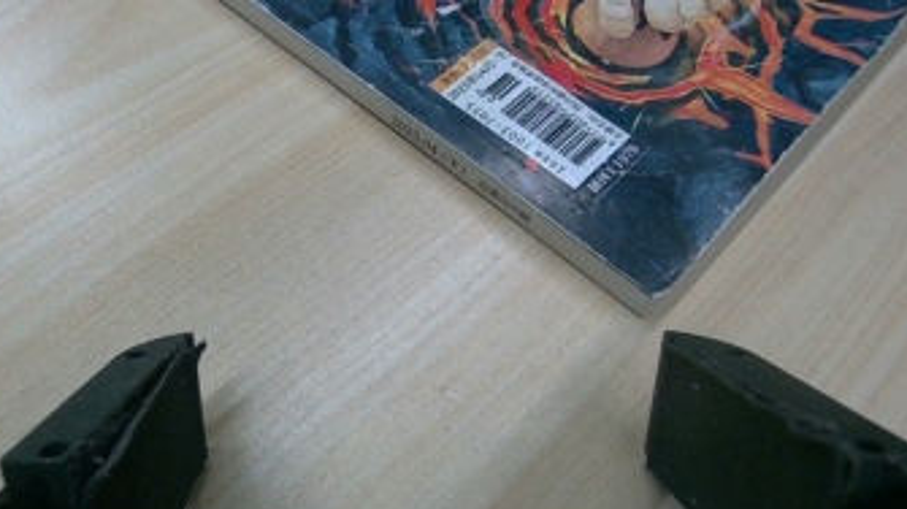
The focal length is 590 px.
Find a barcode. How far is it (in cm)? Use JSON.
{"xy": [559, 128], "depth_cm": 12.3}
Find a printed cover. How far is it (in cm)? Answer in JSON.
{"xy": [634, 147], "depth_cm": 12.1}
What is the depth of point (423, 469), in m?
0.101
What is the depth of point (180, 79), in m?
0.139
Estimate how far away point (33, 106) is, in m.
0.135
